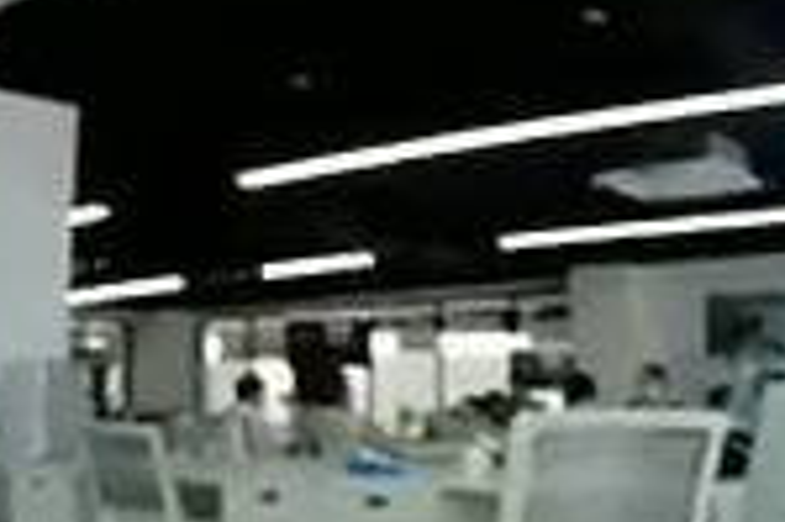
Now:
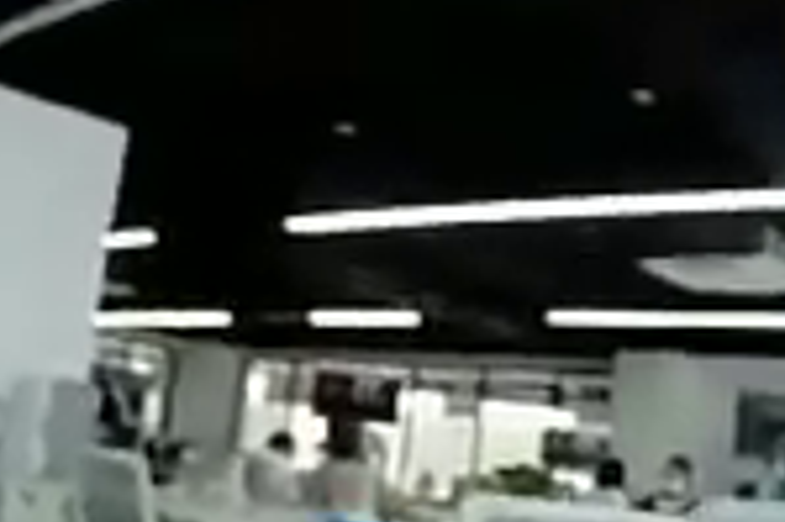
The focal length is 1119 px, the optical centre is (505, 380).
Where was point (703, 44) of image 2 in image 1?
out of view
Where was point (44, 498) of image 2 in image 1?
[53, 480]
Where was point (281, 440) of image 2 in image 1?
[251, 395]
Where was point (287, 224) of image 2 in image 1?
[241, 180]
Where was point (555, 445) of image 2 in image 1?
[523, 367]
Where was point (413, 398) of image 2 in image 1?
[376, 337]
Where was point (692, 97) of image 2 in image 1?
[638, 14]
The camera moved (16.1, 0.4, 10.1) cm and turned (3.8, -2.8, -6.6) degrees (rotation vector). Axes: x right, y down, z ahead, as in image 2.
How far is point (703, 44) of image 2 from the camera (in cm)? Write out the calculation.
Same point in image 1: out of view, so can't triangulate
Estimated depth ≈ 370.7 cm
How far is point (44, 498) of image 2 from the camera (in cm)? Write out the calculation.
Same point in image 1: (53, 480)
Lens distortion: too large to triangulate
Estimated depth ≈ 372.5 cm
